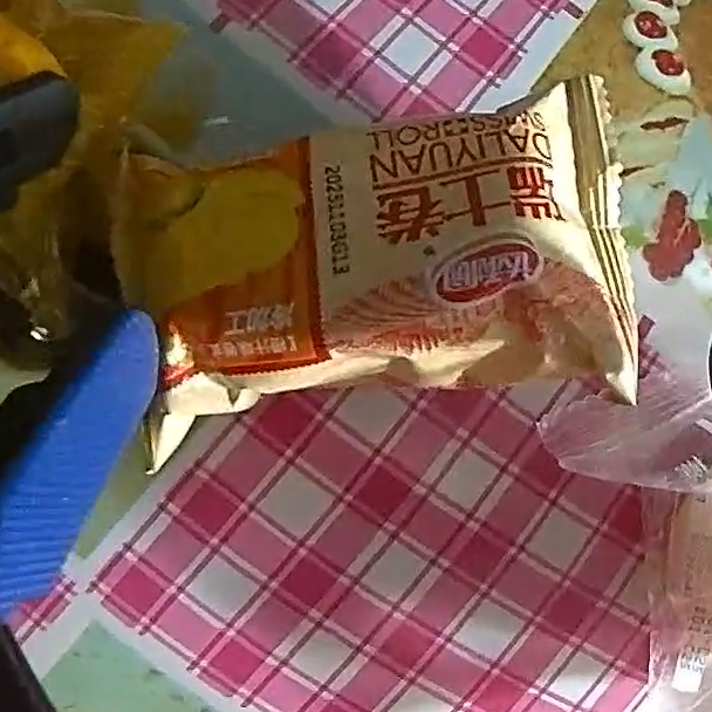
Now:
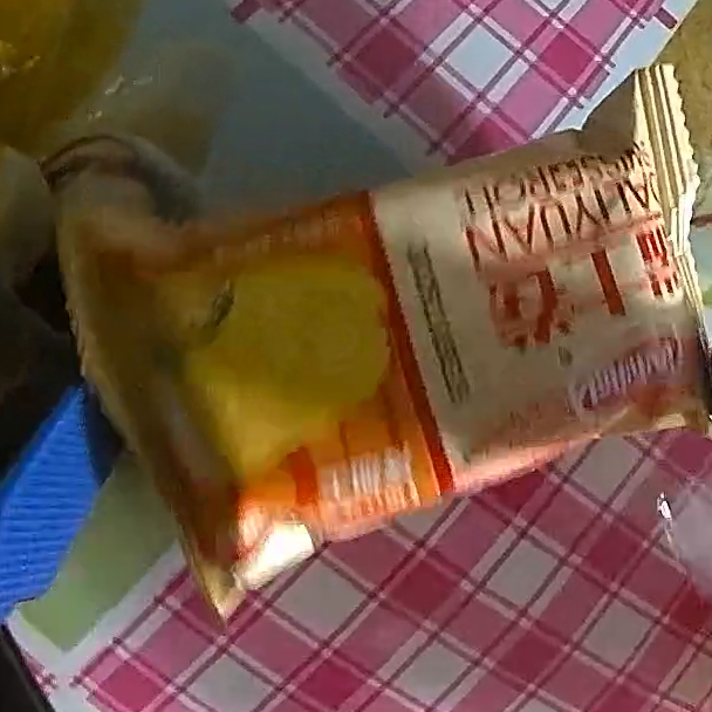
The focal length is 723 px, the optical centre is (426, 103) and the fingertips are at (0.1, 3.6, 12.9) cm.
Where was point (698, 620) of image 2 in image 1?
[636, 530]
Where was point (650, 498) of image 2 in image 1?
[581, 416]
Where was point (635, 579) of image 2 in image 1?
[571, 489]
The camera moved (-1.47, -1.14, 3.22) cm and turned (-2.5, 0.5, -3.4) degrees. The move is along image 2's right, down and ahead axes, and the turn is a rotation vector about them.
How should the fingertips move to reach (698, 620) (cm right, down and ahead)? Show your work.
In image 1: (636, 530)
Lens distortion: too large to triangulate
Estimated depth ≈ 11.3 cm
Right of the camera ≈ 5.6 cm
Down from the camera ≈ 10.7 cm
From the fingertips = (right, down, depth) - fingertips = (5.6, 10.7, 11.3) - (0.1, 3.6, 12.9) = (5.5, 7.1, -1.6) cm
Between the fingers? no
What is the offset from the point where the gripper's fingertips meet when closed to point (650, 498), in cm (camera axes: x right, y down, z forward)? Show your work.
In image 1: (581, 416)
Lens distortion: too large to triangulate
Estimated depth ≈ 12.1 cm
Right of the camera ≈ 4.4 cm
Down from the camera ≈ 7.7 cm
From the fingertips = (right, down, depth) - fingertips = (4.4, 7.7, 12.1) - (0.1, 3.6, 12.9) = (4.3, 4.1, -0.8) cm
Between the fingers? no
